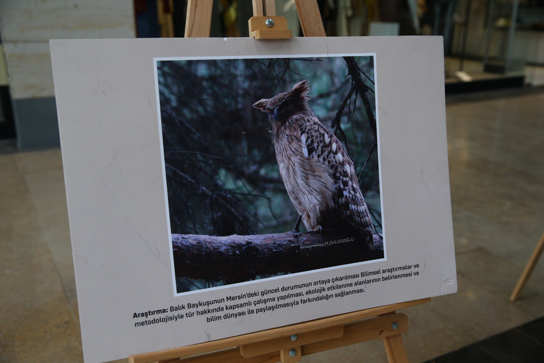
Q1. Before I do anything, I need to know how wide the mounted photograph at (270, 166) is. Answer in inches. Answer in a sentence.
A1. That'd be about 15.8 inches.

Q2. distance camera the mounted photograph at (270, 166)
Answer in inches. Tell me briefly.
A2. Around 44.0 inches.

